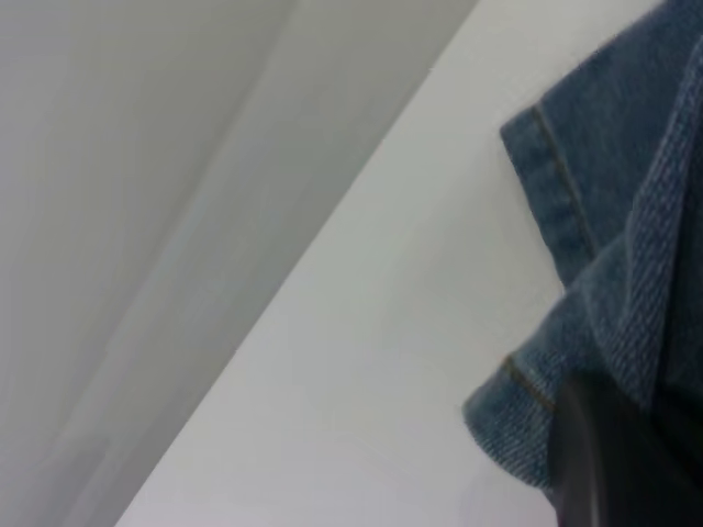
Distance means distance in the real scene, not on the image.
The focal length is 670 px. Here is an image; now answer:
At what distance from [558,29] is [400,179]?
0.077 meters

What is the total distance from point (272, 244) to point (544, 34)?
148 millimetres

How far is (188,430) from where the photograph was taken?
33.1 cm

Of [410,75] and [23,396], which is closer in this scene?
[410,75]

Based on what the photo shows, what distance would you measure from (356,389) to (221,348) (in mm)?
92

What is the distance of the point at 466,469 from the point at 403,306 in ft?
0.207

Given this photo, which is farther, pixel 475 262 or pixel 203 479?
pixel 203 479

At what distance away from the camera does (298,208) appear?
0.304m

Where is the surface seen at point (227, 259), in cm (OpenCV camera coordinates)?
(-6.3, -0.6, 32.6)

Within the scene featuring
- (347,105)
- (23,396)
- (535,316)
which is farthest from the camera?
(23,396)

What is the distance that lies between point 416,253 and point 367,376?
0.053m

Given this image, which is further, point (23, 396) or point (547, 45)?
point (23, 396)

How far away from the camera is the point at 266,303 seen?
1.032 feet

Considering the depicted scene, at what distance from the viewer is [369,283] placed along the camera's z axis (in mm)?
269

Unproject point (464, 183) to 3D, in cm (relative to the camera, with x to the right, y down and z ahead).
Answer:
(3.9, -3.2, 24.6)

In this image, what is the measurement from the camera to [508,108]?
23.6 centimetres

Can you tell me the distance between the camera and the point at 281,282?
30.9cm

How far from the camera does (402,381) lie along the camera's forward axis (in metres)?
0.256

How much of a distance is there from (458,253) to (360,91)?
0.278 feet

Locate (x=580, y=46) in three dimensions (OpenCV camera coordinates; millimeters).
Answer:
(73, -74, 224)

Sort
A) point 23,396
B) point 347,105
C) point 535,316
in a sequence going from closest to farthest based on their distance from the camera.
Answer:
1. point 535,316
2. point 347,105
3. point 23,396

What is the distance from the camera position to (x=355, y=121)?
0.284 meters

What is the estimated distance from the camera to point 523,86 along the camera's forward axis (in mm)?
234
